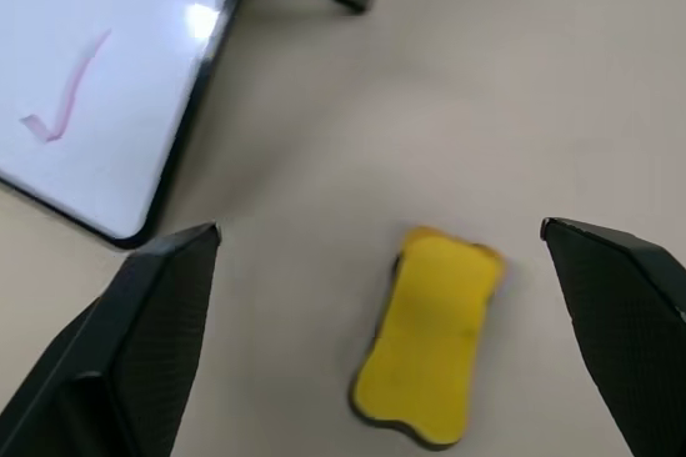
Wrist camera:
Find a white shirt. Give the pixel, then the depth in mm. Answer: no white shirt in this image
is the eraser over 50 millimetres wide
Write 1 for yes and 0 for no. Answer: 0
